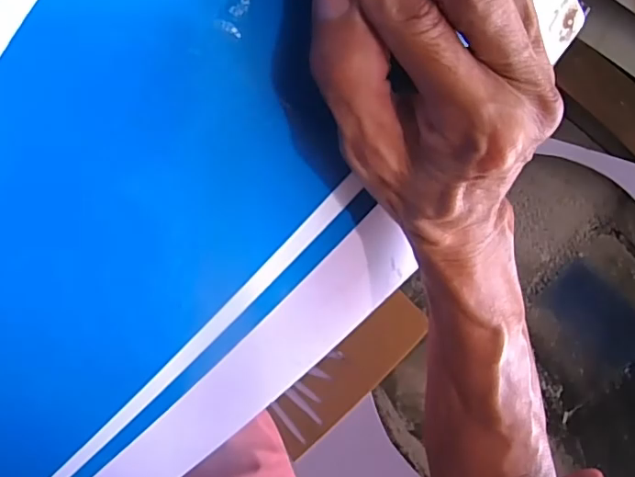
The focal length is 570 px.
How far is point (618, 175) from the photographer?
0.87 metres

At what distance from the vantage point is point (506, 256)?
0.26 metres

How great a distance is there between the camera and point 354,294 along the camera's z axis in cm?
31.5

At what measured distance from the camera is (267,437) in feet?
1.73

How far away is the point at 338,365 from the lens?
3.430 ft

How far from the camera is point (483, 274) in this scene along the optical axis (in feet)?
0.81

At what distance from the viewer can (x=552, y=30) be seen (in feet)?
0.87
